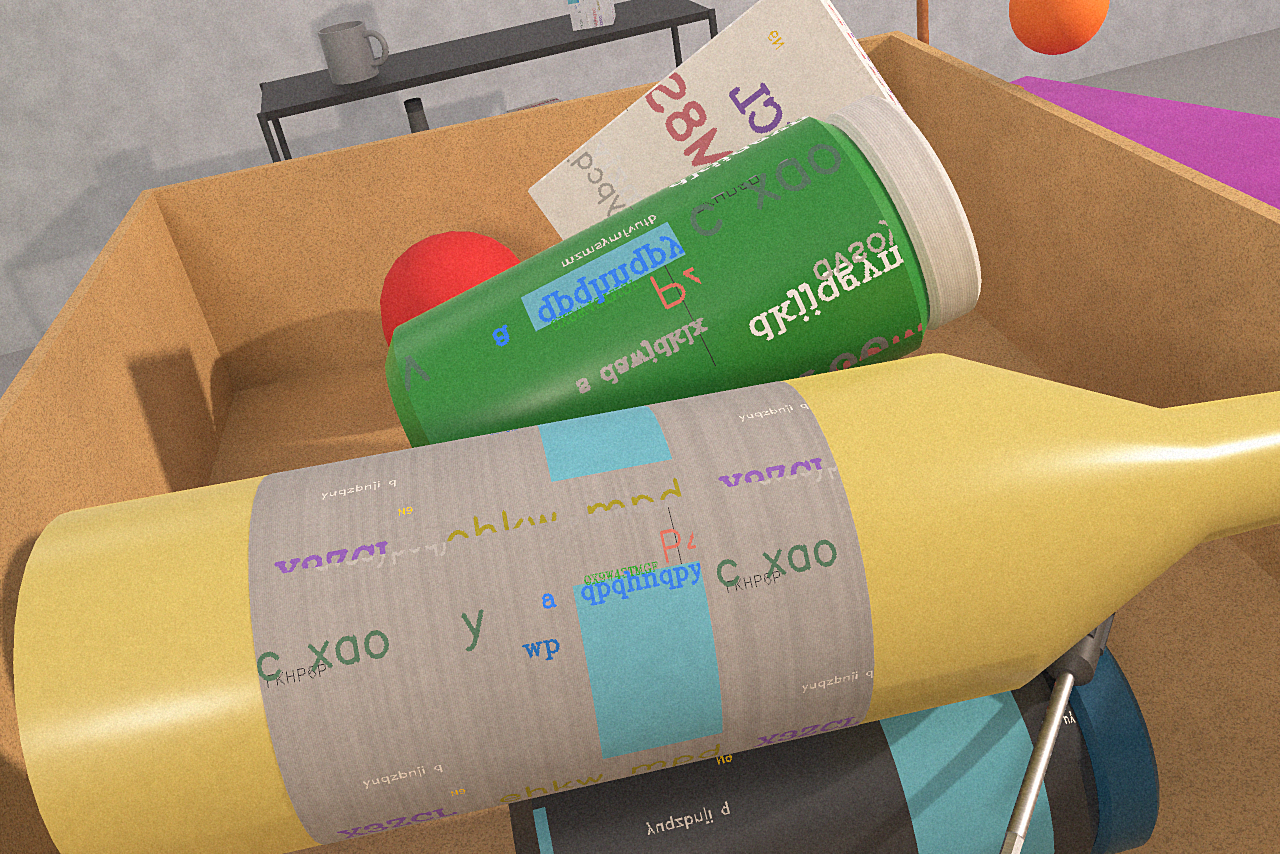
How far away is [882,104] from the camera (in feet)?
0.92

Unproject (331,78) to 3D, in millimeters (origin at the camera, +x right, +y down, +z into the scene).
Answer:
(-495, -559, 1733)

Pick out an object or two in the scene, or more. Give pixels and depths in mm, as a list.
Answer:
- jar [706, 286]: 268 mm

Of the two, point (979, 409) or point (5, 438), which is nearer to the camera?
point (979, 409)

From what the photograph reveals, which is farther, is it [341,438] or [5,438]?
[341,438]

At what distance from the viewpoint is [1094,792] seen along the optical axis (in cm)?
24.8

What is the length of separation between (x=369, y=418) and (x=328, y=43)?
4.366ft

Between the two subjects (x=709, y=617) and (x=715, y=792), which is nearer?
(x=709, y=617)

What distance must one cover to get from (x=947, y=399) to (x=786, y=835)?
0.337ft

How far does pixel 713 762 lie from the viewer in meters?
0.25

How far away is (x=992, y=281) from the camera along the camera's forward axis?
20.34 inches

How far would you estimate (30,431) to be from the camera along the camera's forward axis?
0.36 m

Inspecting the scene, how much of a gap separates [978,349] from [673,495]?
349mm

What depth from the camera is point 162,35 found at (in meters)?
2.40

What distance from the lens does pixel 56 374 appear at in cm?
38.6

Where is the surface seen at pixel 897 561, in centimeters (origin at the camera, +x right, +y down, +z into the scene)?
(4.8, 2.5, 20.1)

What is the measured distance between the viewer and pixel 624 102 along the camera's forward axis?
561 millimetres

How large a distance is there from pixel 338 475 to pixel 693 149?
0.21m
